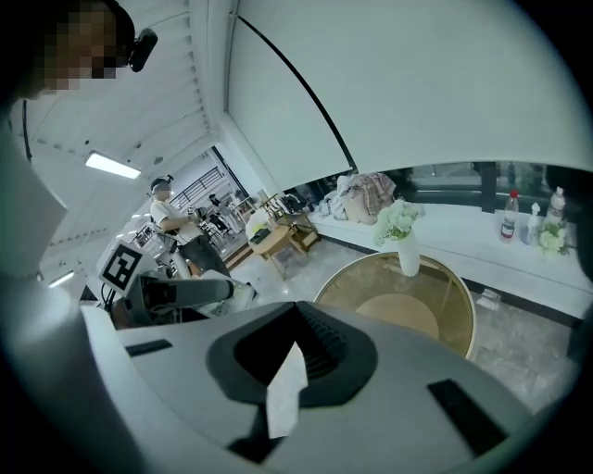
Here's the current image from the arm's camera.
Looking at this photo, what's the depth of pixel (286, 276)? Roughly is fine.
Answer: 1.7m
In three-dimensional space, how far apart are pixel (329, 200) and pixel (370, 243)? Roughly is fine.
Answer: 0.7m
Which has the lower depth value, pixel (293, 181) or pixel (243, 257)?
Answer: Pixel (293, 181)
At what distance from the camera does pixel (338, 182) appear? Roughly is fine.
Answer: 1.1m
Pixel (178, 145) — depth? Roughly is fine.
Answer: 2.2m
